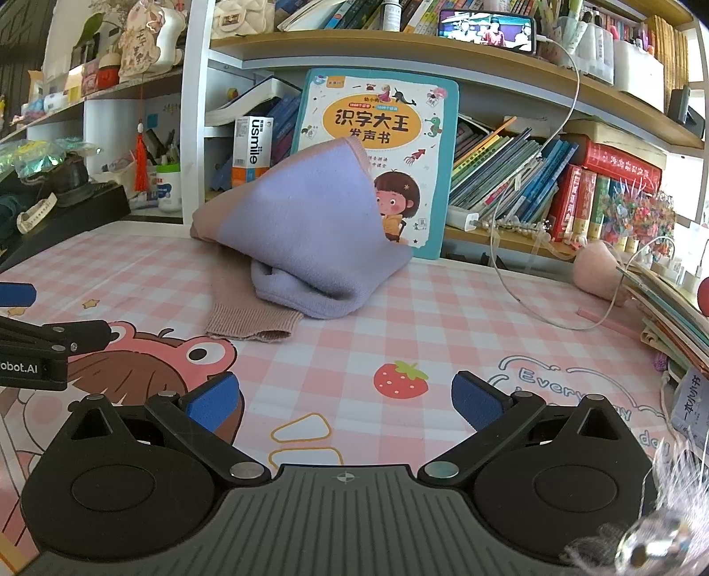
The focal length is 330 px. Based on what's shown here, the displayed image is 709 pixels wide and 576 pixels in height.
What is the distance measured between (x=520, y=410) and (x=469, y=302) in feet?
0.93

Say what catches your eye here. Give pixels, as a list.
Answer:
- white cable (518, 299)

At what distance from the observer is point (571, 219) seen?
1.577 ft

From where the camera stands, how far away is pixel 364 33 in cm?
37.4

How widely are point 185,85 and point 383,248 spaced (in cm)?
43.5

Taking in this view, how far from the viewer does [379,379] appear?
225mm

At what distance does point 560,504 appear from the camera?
0.04 m

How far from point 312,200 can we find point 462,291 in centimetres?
20.2

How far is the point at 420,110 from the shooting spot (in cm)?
43.3

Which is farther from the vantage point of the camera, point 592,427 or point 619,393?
point 619,393

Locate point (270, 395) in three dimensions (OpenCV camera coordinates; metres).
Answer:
(-0.046, 0.064, 0.201)

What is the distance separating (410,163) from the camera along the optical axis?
44.8 cm

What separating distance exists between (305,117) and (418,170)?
0.20 metres

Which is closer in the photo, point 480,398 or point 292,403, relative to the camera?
point 480,398

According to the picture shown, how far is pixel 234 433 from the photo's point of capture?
170 mm

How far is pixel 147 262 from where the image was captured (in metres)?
0.38

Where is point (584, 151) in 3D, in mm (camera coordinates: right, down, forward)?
(439, -261, 440)

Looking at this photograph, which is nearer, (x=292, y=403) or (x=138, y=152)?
(x=292, y=403)
